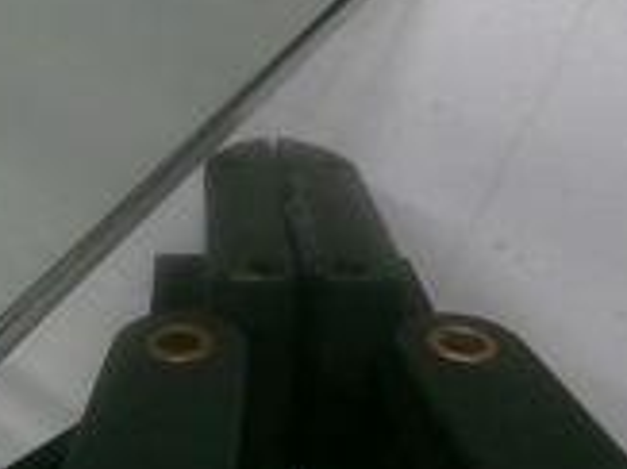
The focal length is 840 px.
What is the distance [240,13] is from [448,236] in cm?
5.1

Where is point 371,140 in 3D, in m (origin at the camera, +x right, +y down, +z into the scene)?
(0.008, -0.014, 0.123)

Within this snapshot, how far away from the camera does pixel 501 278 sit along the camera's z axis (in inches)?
4.43

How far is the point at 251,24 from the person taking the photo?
0.437ft

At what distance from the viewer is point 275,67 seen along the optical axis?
0.13m

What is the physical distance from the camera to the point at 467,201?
11.8 centimetres

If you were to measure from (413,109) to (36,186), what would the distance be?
5.7 centimetres

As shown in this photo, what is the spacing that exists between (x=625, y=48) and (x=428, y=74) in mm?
28

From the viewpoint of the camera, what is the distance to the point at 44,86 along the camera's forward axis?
13.0 centimetres

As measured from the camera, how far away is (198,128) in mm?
124

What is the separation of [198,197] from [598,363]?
0.05 m

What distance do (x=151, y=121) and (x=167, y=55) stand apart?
13mm

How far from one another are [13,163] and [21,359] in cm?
3.2

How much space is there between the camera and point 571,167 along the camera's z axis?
0.12 m

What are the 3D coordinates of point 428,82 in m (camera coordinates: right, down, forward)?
(0.017, -0.023, 0.127)

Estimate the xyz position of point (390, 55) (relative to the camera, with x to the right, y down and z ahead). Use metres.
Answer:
(0.011, -0.027, 0.129)

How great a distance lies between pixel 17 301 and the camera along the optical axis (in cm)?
11.4

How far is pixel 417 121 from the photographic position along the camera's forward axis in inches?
4.87
